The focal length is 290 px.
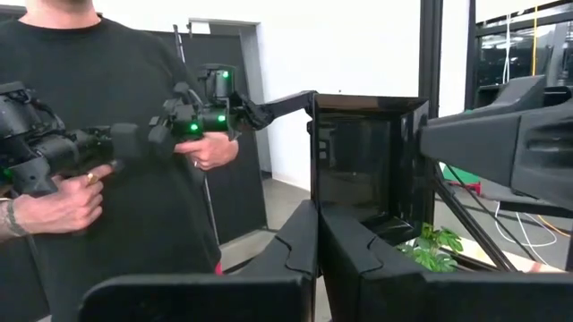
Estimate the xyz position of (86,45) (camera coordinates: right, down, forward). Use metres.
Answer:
(-0.426, -0.239, 0.594)

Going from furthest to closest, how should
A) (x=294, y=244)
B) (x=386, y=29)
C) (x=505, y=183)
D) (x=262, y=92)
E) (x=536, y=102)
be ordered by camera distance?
(x=262, y=92) > (x=386, y=29) > (x=536, y=102) > (x=505, y=183) > (x=294, y=244)

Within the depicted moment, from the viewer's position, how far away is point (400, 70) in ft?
9.380

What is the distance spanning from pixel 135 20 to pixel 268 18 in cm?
159.3

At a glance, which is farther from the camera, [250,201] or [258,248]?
[250,201]

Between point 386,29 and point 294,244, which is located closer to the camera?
point 294,244

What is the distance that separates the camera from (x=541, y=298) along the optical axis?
35 mm

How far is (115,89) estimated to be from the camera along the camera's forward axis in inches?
24.03

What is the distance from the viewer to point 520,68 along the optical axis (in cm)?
304.5

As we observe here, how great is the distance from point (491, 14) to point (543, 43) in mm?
606

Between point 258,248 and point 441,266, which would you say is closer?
point 441,266

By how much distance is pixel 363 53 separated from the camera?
3.055 meters

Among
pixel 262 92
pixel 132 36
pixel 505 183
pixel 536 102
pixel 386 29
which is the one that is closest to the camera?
pixel 505 183

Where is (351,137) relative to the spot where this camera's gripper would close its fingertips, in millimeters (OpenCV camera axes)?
(16, -29, 23)

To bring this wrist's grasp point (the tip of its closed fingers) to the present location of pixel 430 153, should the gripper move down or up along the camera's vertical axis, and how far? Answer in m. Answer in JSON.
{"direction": "up", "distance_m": 0.022}

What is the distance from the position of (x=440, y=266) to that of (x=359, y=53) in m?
2.864

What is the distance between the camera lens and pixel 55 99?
548mm

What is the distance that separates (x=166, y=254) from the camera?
2.289ft

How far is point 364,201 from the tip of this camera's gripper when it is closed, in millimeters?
36

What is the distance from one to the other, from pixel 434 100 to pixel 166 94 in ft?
2.025

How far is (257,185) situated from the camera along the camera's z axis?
2.836 metres

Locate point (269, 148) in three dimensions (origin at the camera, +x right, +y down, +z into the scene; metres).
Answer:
(-0.338, -0.184, 4.289)

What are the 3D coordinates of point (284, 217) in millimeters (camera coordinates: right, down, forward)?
(-82, 614, 3110)

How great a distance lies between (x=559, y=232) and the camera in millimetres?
2327

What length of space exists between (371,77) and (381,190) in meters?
3.157

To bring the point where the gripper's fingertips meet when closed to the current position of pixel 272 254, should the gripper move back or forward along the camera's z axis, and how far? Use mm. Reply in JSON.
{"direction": "back", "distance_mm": 44}

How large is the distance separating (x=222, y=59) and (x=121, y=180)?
2.146m
